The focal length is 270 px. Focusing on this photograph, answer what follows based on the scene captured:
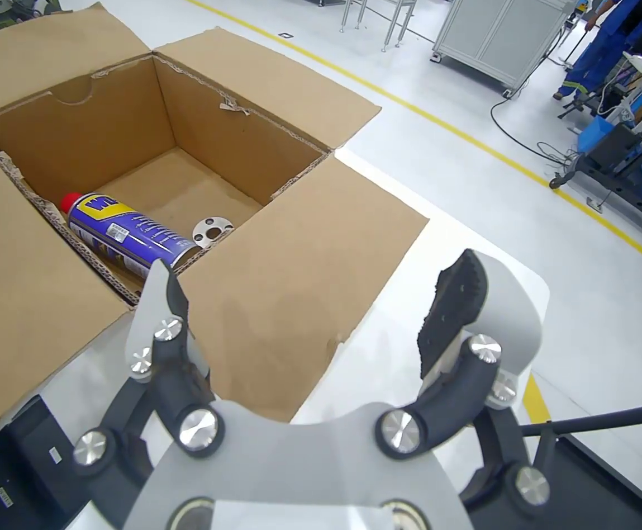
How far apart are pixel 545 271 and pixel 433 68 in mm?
2368

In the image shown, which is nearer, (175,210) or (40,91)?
(40,91)

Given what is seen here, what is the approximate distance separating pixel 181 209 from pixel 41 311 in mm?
263

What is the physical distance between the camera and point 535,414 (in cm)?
100.4

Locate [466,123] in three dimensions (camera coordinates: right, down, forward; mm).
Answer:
(1176, -1137, 2092)

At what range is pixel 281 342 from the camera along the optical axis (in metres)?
0.179

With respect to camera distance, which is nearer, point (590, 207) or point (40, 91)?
point (40, 91)

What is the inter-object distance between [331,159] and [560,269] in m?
1.728

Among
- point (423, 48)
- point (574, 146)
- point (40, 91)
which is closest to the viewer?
point (40, 91)

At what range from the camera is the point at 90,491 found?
57mm

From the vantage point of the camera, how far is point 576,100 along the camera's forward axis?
257.2 centimetres

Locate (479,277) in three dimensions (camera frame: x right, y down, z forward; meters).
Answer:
(0.047, 0.004, 0.081)

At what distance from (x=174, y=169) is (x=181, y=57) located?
166mm

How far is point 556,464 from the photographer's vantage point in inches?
20.70

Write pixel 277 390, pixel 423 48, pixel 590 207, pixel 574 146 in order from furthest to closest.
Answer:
pixel 423 48 → pixel 574 146 → pixel 590 207 → pixel 277 390

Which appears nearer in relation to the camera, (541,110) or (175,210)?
(175,210)

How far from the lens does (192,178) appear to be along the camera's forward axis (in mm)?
419

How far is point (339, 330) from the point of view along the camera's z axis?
0.623ft

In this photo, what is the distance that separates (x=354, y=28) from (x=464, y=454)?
149.44 inches

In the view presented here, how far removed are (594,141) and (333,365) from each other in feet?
10.270

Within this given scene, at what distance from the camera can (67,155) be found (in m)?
0.313

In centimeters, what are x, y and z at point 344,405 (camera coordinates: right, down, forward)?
(2.5, 16.3, 31.5)

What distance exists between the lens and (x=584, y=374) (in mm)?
1127
